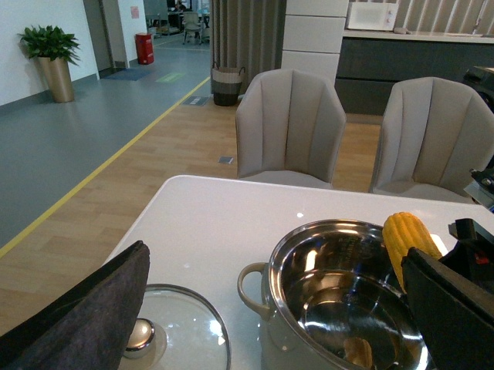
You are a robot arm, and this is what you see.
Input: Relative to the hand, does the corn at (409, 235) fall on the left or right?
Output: right
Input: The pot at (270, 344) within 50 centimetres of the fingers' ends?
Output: yes
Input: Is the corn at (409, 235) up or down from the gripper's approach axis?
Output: down
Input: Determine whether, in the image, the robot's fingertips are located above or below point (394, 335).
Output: above
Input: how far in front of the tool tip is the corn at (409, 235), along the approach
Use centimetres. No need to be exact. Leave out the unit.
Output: 18
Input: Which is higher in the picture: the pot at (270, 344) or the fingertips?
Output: the fingertips
